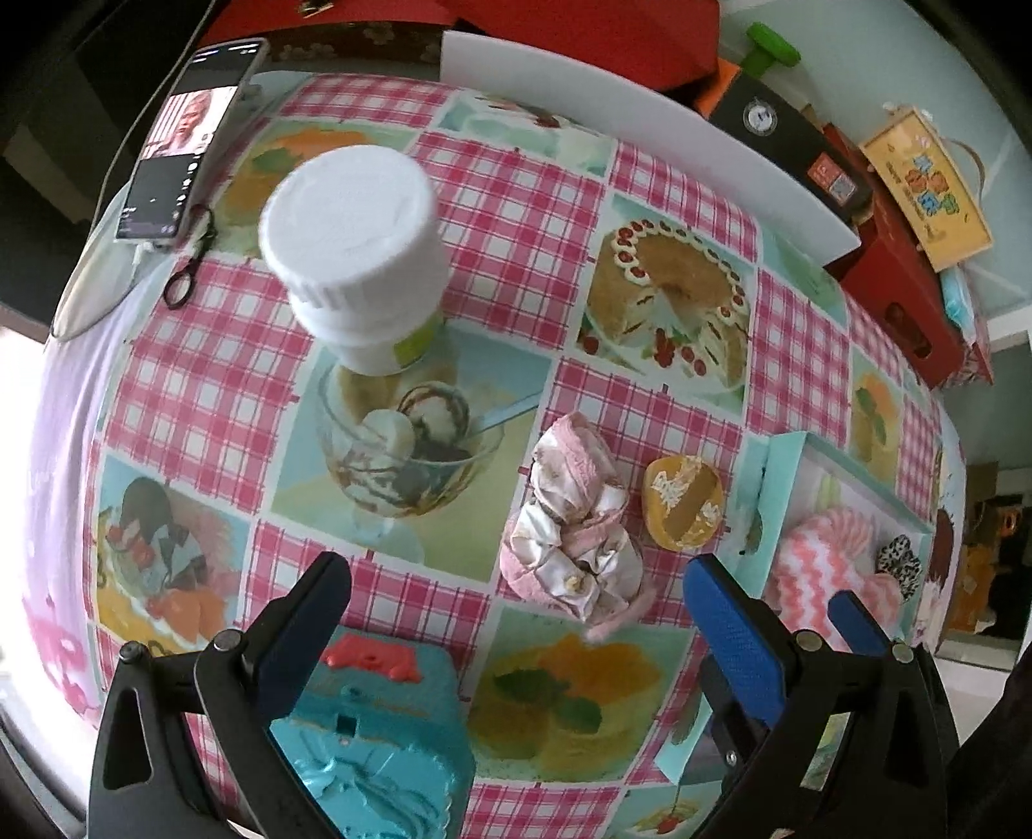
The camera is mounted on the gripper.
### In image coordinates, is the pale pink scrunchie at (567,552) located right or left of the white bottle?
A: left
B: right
B

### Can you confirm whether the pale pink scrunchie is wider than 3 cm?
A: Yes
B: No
A

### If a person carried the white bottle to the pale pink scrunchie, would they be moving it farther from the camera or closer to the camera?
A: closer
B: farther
B

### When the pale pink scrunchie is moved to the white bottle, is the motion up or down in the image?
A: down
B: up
B

